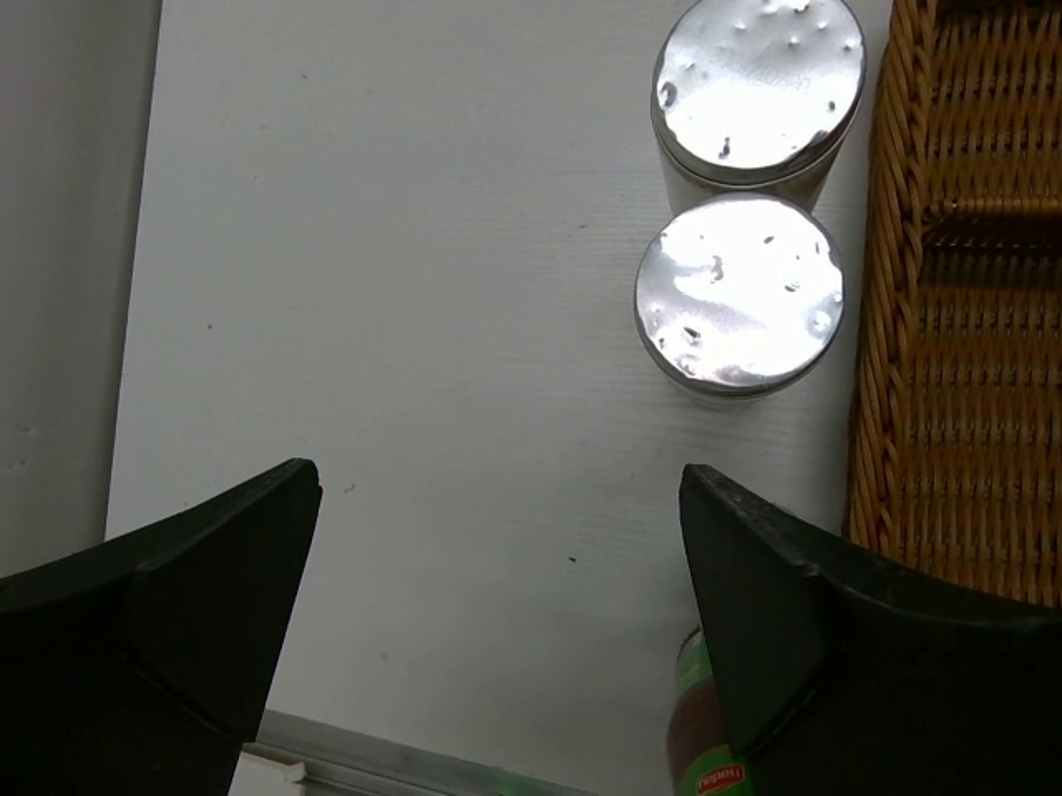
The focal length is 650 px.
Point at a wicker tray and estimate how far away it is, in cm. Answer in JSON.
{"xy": [956, 413], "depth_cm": 29.0}
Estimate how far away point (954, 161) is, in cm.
29.3
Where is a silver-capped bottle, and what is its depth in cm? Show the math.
Location: (757, 78)
Opposite edges: (651, 106), (857, 106)
Apparent size = 857 - 651 = 206 px
Physical size ~ 5.6 cm
Depth = focal length * physical size / apparent size = 650 * 5.6 / 206 = 17.7 cm
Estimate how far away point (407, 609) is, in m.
0.367
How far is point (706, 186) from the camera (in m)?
0.197
